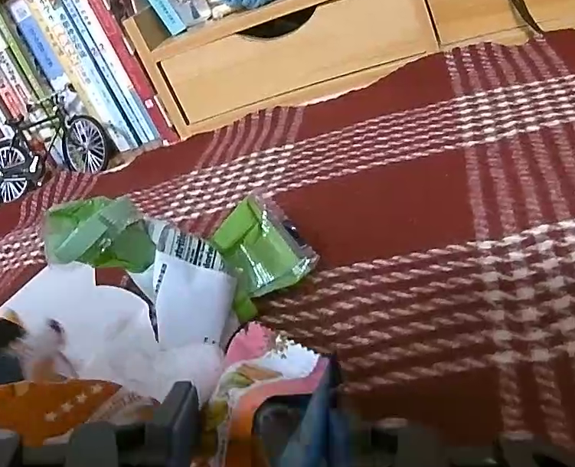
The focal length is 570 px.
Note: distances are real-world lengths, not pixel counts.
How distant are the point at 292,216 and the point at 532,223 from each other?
13.3 cm

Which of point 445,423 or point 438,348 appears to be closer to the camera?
point 445,423

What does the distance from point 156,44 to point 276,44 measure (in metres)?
0.119

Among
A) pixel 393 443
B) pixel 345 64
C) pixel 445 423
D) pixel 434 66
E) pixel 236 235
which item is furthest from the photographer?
pixel 345 64

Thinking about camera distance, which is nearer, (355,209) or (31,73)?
(355,209)

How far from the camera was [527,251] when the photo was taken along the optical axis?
22.2cm

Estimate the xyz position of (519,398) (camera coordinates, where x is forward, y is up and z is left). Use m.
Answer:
(0.169, -0.053, -0.076)

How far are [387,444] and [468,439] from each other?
8.7cm

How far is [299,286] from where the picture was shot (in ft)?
0.859

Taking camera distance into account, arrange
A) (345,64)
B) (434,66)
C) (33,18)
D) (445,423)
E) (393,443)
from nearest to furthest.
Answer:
(393,443) < (445,423) < (434,66) < (345,64) < (33,18)

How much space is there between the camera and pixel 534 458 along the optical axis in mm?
79

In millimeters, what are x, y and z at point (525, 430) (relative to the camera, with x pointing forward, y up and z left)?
(158, -60, -74)

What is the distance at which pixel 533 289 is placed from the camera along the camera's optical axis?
20.5 centimetres

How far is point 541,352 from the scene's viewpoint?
0.588 ft

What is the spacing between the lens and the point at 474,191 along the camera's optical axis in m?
0.273

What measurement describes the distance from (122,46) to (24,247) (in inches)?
8.39

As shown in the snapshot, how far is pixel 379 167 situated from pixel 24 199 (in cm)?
38.2

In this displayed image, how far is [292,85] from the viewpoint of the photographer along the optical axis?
0.498 metres

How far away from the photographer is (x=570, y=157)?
265mm

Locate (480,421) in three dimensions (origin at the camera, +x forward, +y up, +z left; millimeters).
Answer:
(168, -59, -62)

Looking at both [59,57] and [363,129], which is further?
[59,57]

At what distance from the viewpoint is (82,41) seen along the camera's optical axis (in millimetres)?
531

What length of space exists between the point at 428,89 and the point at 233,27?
0.188 m
